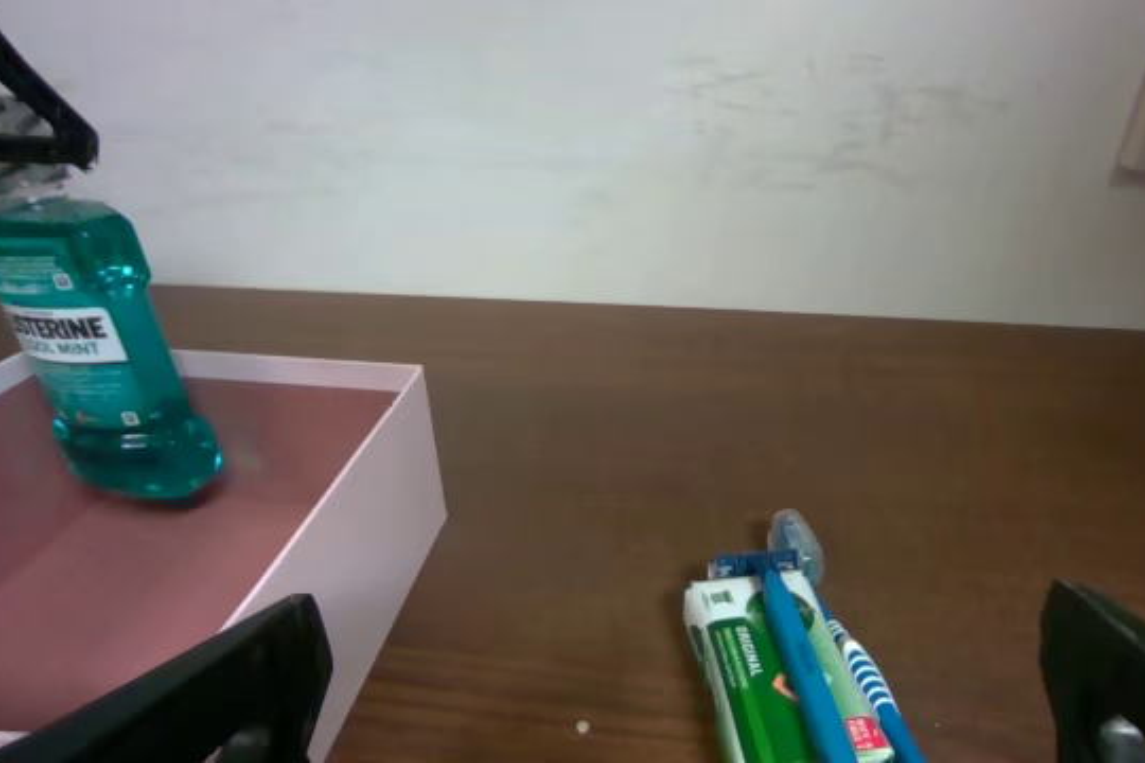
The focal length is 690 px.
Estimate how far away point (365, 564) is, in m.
0.281
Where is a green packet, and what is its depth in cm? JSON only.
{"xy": [732, 670], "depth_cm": 25.8}
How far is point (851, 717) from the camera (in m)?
0.241
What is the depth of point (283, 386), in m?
0.333
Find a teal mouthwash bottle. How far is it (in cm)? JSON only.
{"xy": [66, 272], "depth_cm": 27.1}
